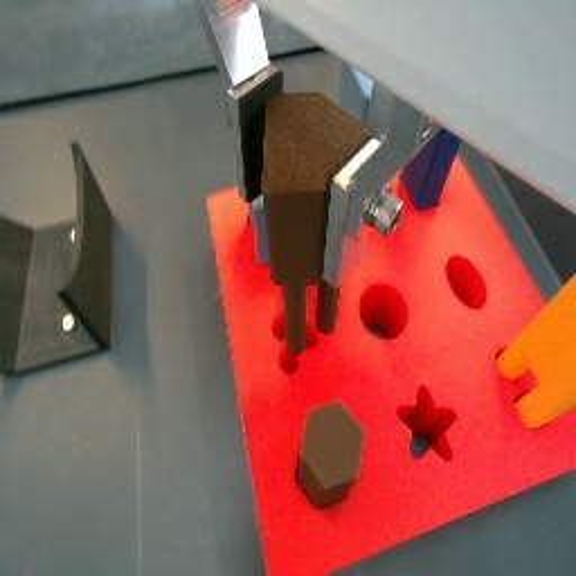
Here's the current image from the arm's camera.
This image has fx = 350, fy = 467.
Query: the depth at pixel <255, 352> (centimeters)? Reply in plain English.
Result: In this image, the depth of pixel <255, 352> is roughly 24.6 cm.
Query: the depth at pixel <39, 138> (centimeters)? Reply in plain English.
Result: In this image, the depth of pixel <39, 138> is roughly 42.0 cm.
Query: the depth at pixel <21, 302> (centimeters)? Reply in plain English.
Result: In this image, the depth of pixel <21, 302> is roughly 31.7 cm.
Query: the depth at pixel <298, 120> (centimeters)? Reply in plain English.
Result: In this image, the depth of pixel <298, 120> is roughly 13.1 cm.
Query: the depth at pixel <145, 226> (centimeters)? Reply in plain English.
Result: In this image, the depth of pixel <145, 226> is roughly 36.1 cm.
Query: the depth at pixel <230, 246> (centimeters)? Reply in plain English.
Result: In this image, the depth of pixel <230, 246> is roughly 28.4 cm.
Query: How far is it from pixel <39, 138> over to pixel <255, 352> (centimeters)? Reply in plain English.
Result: A straight line from pixel <39, 138> to pixel <255, 352> would be 36.6 cm long.
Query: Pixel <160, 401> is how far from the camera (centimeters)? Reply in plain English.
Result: The distance from the camera to pixel <160, 401> is 28.5 cm.
